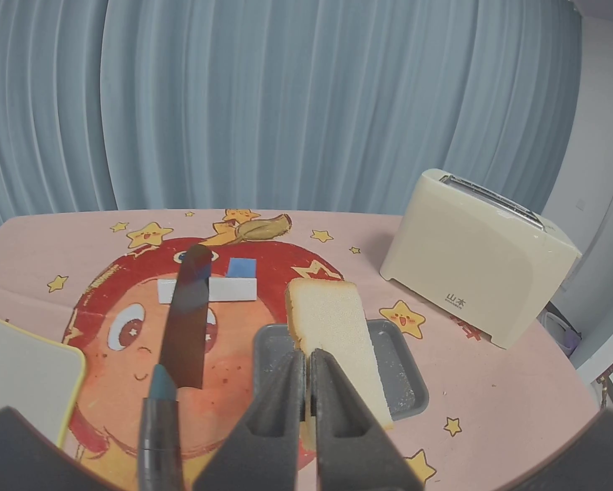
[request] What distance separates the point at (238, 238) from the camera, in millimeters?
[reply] Approximately 361 millimeters.
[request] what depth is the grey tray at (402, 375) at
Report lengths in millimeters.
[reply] Roughly 184 millimeters.
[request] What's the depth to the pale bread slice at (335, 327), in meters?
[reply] 0.095 meters, roughly.
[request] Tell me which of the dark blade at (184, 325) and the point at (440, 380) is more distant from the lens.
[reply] That would be the point at (440, 380).
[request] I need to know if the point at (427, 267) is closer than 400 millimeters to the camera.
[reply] yes
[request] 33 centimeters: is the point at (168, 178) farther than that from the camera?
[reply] yes
